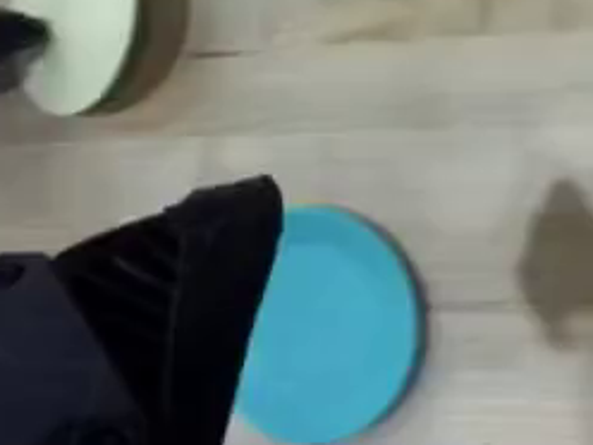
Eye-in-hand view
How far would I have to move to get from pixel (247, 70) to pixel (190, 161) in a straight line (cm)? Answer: 5.7 cm.
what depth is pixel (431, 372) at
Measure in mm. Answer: 424 mm.
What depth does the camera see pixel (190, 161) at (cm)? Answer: 48.5 cm.
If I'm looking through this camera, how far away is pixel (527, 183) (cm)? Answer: 40.6 cm.
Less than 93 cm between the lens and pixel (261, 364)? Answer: Yes.
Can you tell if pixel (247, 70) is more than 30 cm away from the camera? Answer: Yes.
